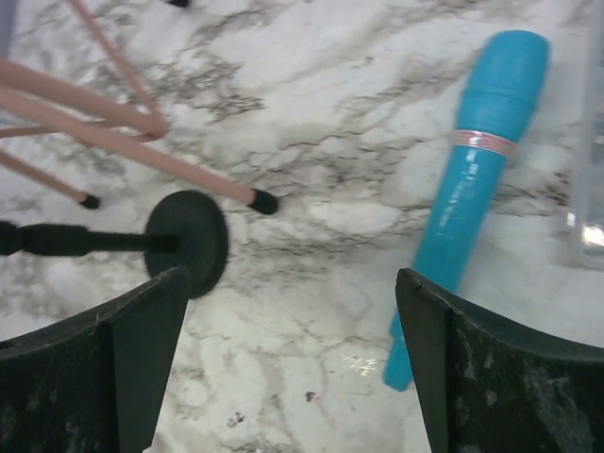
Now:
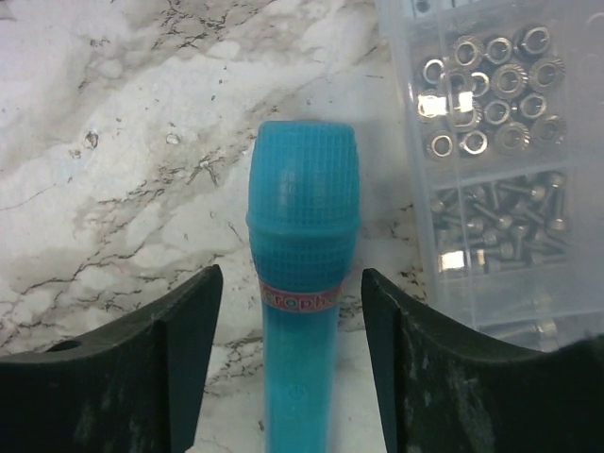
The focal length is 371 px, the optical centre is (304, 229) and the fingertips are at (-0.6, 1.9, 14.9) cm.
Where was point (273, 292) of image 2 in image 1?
[466, 133]
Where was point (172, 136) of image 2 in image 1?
[419, 62]
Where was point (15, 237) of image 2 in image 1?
[294, 113]
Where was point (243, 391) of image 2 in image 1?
[399, 248]
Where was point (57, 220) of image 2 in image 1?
[325, 105]
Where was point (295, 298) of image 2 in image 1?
[481, 137]
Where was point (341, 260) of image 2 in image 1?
[519, 120]
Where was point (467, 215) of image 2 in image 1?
out of view
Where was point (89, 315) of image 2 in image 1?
[315, 169]
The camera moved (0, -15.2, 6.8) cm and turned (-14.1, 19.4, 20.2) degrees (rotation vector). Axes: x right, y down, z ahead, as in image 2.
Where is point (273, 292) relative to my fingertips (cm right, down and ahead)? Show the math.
Same point in image 1: (466, 133)
Lens distortion: small
Corrected for the turn = (466, 133) rotated by (14.1, -19.4, -20.2) degrees = (283, 7)
Parallax in y = 7 - 292 = -285 px
Pixels from centre = 7 - 229 = -222 px
Depth = (focal length * move down - pixels from centre * move ahead) / parallax = (371 * (-15.2) - (-222) * 6.8) / (-285) = (-5639.2 - (-1509.6)) / (-285) = -4129.6 / (-285) = 14.5 cm
Right of the camera = (x - centre x) * depth / focal length = (273 - 304) * 14.5 / 371 = -1.2 cm
Down from the camera = (y - centre y) * depth / focal length = (292 - 229) * 14.5 / 371 = 2.5 cm
From the fingertips = (right, down, depth) - fingertips = (-1.2, 2.5, 14.5) - (-0.6, 1.9, 14.9) = (-0.6, 0.6, -0.4) cm
Between the fingers? yes
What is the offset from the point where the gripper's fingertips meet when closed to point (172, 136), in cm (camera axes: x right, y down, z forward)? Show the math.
Same point in image 1: (419, 62)
Lens distortion: small
Corrected for the turn = (419, 62) rotated by (14.1, -19.4, -20.2) degrees = (209, -70)
Parallax in y = -70 - 136 = -206 px
Pixels from centre = -70 - 229 = -299 px
Depth = (focal length * move down - pixels from centre * move ahead) / parallax = (371 * (-15.2) - (-299) * 6.8) / (-206) = (-5639.2 - (-2033.2)) / (-206) = -3606 / (-206) = 17.5 cm
Right of the camera = (x - centre x) * depth / focal length = (172 - 304) * 17.5 / 371 = -6.2 cm
Down from the camera = (y - centre y) * depth / focal length = (136 - 229) * 17.5 / 371 = -4.4 cm
From the fingertips = (right, down, depth) - fingertips = (-6.2, -4.4, 17.5) - (-0.6, 1.9, 14.9) = (-5.6, -6.3, 2.6) cm
Between the fingers? no
